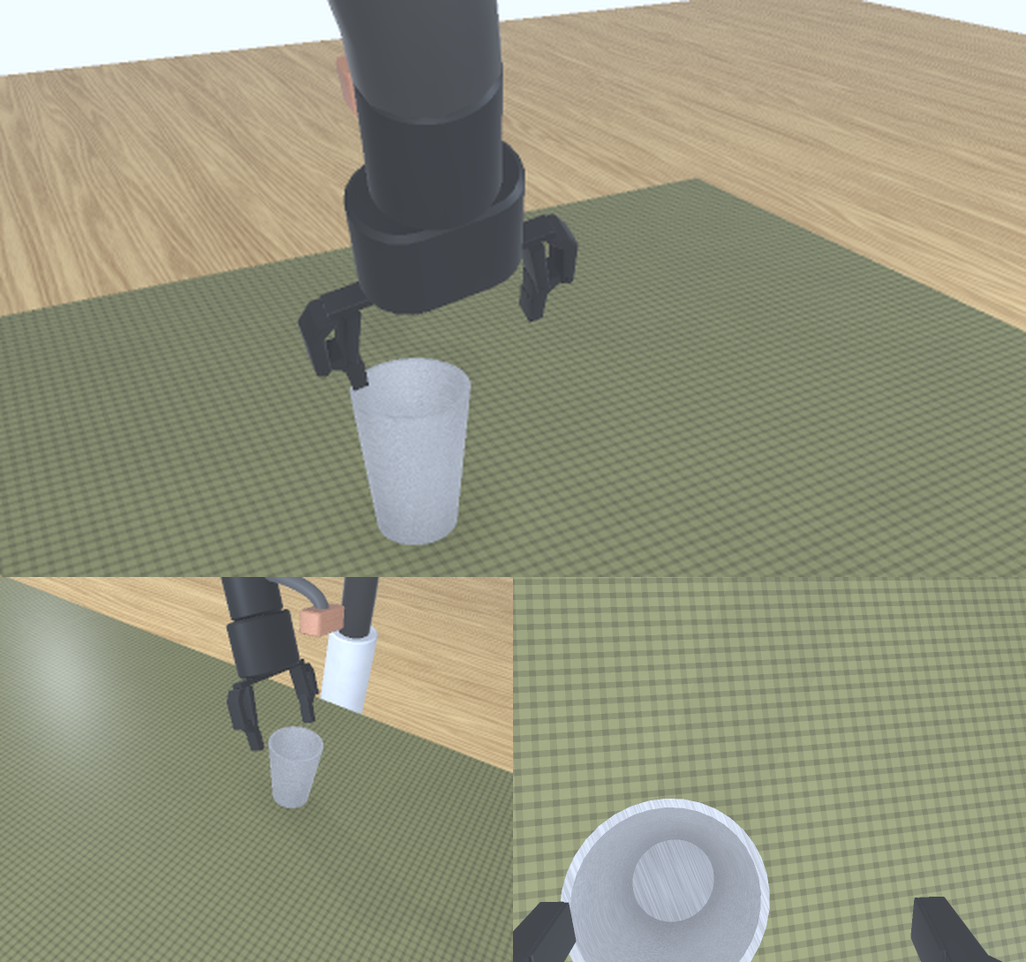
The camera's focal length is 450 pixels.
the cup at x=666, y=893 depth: 22.9 centimetres
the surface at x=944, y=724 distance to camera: 27.9 centimetres
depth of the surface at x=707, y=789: 24.6 centimetres
